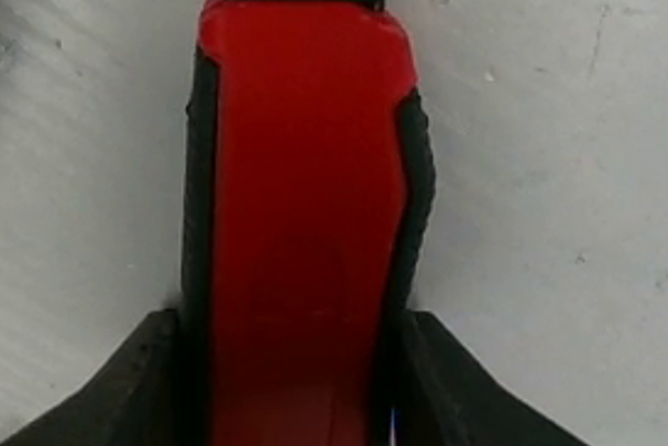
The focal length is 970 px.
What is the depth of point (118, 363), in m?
0.118
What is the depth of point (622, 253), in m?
0.150
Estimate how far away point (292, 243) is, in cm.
12.6
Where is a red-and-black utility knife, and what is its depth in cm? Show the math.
Pixel: (289, 300)
Endpoints: (181, 289), (404, 298)
Apparent size = √((404 - 181)² + (298 - 289)²) = 223 px
Physical size ≈ 3.0 cm
Depth = focal length · physical size / apparent size = 970 · 3.0 / 223 = 13.0 cm
